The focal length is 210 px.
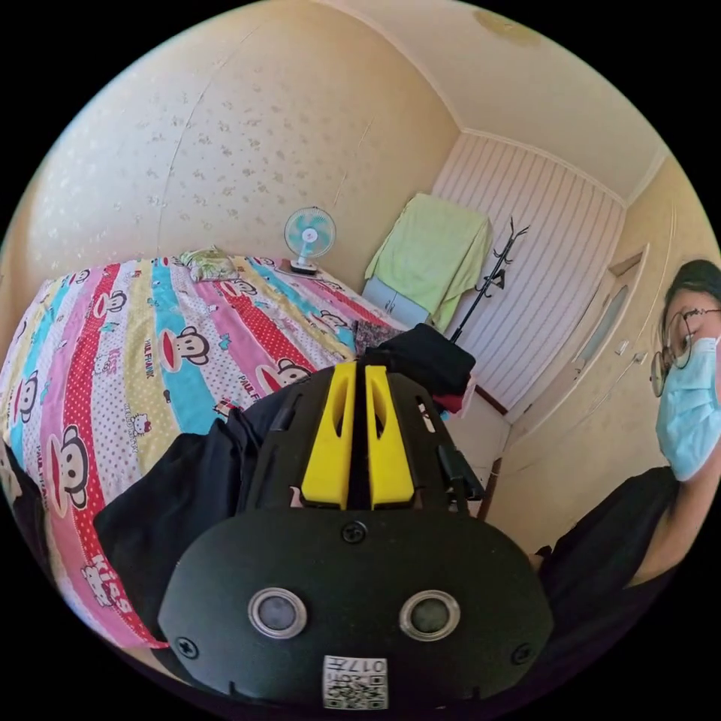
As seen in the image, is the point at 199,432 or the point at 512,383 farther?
the point at 512,383

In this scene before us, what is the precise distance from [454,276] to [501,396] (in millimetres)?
1400

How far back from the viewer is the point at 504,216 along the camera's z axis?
1.532 meters

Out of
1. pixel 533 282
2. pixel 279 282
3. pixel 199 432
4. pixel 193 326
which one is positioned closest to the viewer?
pixel 199 432

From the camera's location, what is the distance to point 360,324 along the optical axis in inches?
37.37

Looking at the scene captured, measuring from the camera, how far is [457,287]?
1790mm

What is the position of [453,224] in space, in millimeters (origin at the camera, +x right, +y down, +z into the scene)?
(849, -1358, 1625)

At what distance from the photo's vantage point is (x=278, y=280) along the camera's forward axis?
1101 mm

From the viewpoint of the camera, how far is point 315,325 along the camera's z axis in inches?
33.17

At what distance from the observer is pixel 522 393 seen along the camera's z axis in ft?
6.311

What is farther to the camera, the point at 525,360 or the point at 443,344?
the point at 525,360

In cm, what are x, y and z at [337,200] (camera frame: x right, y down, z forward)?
(-20.7, -135.3, 137.7)

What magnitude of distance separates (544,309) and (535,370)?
64.0 cm

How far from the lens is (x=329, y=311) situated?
3.270 ft

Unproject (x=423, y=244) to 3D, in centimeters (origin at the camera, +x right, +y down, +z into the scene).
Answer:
(58.7, -120.3, 179.9)

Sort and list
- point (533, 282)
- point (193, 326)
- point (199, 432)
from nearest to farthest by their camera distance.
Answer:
point (199, 432) < point (193, 326) < point (533, 282)

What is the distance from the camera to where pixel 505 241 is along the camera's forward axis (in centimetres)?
160.8

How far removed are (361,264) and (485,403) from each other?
6.751 ft

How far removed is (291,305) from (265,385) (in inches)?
20.26

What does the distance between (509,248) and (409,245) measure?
0.968 m

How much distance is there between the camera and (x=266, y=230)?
120.4 centimetres

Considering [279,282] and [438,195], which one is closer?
[279,282]

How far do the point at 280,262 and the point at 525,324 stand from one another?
2.279m
